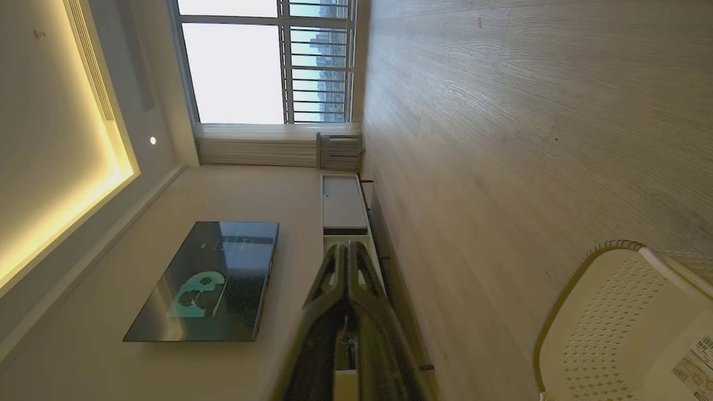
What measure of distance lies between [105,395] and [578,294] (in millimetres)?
2234

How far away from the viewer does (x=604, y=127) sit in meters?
0.538

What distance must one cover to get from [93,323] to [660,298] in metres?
2.779

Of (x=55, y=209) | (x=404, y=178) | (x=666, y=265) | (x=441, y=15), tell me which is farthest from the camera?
(x=55, y=209)

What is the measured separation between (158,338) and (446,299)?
1.638 m

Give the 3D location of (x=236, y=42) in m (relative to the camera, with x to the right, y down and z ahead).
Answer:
(-1.589, -2.086, 3.965)

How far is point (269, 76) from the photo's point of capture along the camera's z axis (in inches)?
163.61

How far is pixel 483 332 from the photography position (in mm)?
972

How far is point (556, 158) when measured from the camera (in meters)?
0.657

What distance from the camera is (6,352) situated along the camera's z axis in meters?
1.704

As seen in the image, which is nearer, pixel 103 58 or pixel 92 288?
pixel 92 288

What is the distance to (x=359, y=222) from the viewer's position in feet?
7.159

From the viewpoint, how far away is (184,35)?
392.2cm

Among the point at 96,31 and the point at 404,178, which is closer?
the point at 404,178

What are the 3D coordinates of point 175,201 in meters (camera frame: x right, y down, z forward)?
(-2.041, 0.008, 3.372)

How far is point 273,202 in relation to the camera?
10.831 feet

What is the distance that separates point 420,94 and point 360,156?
219.9 centimetres

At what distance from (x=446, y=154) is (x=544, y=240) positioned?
0.610 meters

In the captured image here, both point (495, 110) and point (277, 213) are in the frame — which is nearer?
point (495, 110)

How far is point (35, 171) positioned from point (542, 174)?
3384 mm

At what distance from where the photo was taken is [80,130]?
274.9 centimetres

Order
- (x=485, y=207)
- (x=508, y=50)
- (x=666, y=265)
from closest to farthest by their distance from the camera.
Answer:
1. (x=666, y=265)
2. (x=508, y=50)
3. (x=485, y=207)

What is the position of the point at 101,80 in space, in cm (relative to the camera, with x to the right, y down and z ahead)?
(-248.5, -117.6, 282.8)
